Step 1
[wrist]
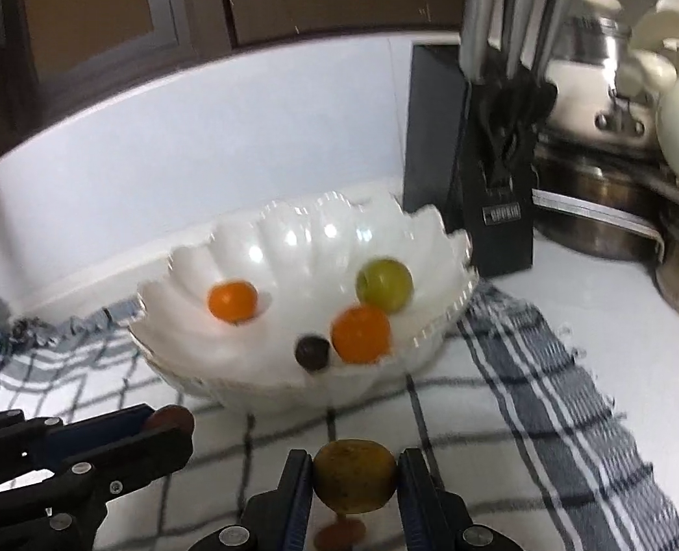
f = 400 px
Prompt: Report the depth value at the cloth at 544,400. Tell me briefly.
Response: Its depth is about 24.4 cm.

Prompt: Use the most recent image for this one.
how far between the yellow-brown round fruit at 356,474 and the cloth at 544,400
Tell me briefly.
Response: Roughly 19.9 cm in a straight line.

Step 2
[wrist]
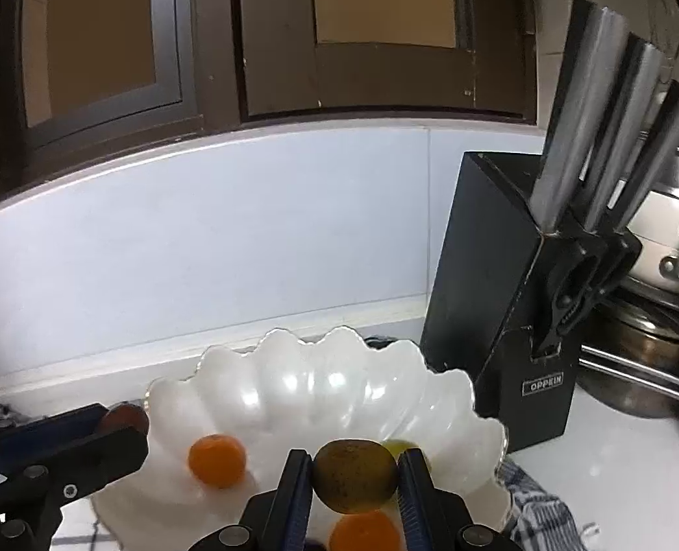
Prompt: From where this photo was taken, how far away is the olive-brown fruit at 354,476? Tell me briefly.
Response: That's 10.3 cm.

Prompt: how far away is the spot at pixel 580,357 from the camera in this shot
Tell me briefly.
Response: Roughly 29.8 cm from the viewpoint.

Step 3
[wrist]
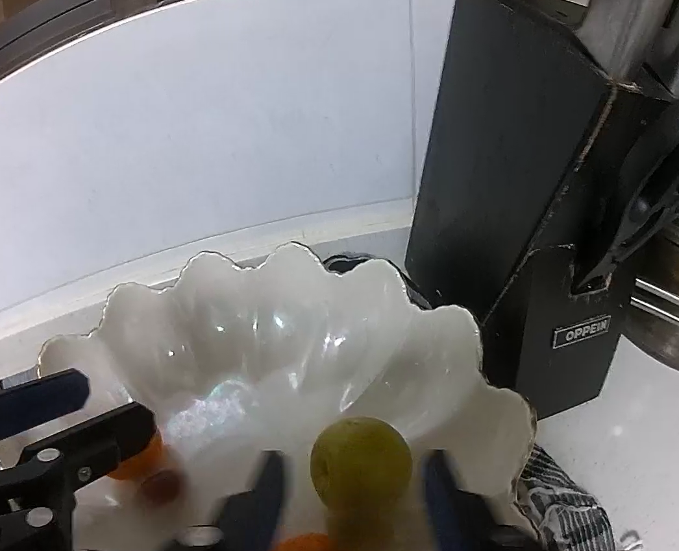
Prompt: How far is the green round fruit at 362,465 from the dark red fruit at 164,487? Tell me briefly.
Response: Somewhere around 12.4 cm.

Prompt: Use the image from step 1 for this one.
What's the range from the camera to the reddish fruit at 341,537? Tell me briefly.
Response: Looks like 17.7 cm.

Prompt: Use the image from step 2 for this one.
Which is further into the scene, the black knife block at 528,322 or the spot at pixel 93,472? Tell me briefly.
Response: The black knife block at 528,322 is the farther one.

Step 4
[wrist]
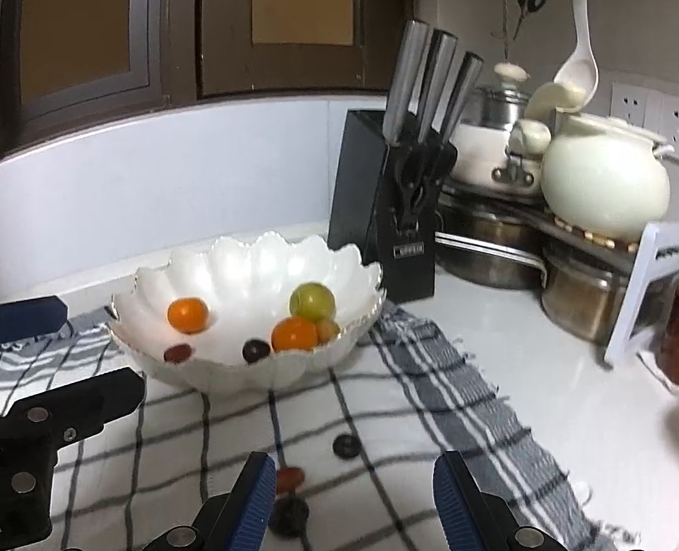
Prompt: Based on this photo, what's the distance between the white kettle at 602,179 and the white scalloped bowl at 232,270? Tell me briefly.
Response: roughly 44.3 cm

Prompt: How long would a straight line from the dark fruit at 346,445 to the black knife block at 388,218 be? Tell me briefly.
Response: About 26.6 cm, straight-line.

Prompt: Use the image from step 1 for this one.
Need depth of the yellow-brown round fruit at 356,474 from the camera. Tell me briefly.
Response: Close to 10.4 cm.

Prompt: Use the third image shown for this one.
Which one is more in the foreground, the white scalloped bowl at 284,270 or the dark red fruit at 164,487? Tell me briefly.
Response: The dark red fruit sits closer.

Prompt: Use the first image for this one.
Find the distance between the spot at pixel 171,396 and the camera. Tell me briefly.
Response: Its depth is about 30.5 cm.

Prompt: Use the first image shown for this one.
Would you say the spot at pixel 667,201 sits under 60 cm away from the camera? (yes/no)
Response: Yes

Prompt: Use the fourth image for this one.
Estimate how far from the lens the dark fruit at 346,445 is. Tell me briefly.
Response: Depth: 27.3 cm.

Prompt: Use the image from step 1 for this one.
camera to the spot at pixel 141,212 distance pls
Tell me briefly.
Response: About 44.8 cm.

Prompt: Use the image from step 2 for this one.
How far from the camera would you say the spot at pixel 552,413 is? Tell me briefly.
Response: It's roughly 28.7 cm from the lens.

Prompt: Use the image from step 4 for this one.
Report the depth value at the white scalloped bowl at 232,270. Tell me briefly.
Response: About 50.5 cm from the camera.

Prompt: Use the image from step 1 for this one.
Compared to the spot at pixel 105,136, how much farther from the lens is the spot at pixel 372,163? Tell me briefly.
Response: Looks like 11.0 cm.

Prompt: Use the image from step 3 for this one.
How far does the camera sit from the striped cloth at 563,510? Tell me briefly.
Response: About 16.0 cm.

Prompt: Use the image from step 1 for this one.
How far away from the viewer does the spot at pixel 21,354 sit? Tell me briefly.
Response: Maybe 39.0 cm.

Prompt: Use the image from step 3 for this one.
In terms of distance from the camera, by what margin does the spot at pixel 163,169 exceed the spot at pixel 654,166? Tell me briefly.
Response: It's 17.7 cm deeper.

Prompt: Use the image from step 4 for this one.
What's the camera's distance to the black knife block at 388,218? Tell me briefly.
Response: 45.4 cm.

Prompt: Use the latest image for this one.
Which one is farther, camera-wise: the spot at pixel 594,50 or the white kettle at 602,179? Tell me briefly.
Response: The spot at pixel 594,50 is further away.

